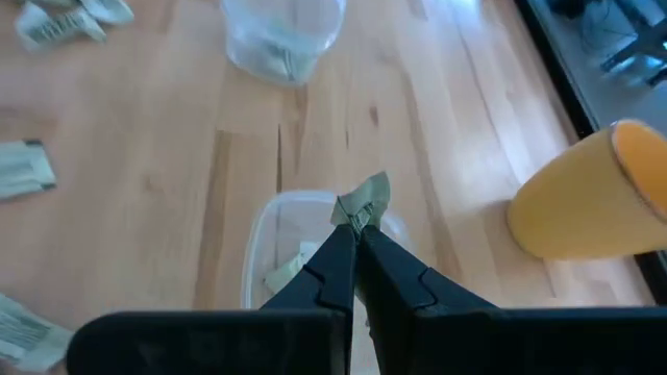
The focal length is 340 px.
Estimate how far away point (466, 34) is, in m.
0.42
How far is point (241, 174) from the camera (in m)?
0.23
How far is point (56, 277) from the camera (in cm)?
16.5
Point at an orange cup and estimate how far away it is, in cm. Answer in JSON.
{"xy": [587, 213], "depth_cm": 22.2}
